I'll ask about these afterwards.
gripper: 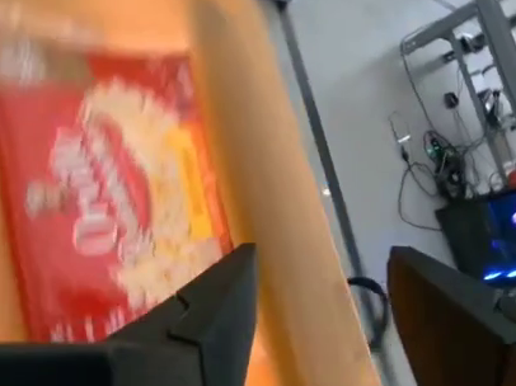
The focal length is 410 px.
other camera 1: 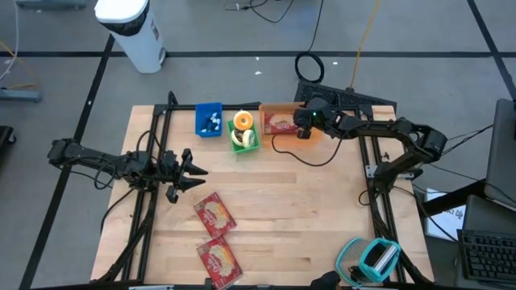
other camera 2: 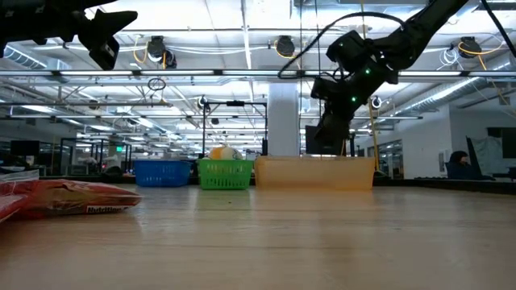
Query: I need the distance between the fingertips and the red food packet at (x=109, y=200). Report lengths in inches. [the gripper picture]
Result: 4.5 inches
